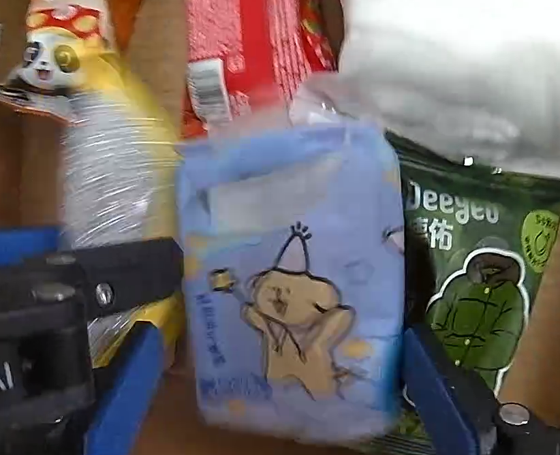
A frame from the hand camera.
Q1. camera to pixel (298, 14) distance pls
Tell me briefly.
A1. Around 131 millimetres.

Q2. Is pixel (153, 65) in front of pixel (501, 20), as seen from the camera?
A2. no

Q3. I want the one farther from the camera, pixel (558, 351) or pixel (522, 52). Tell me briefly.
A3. Probably pixel (558, 351).

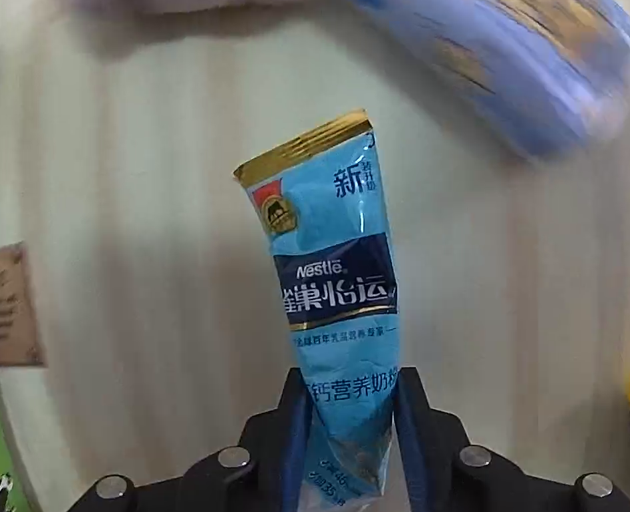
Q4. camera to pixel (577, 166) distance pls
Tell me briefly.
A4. Around 113 millimetres.

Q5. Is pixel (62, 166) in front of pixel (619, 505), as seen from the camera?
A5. no

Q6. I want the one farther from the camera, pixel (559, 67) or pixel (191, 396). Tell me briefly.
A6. Probably pixel (191, 396).

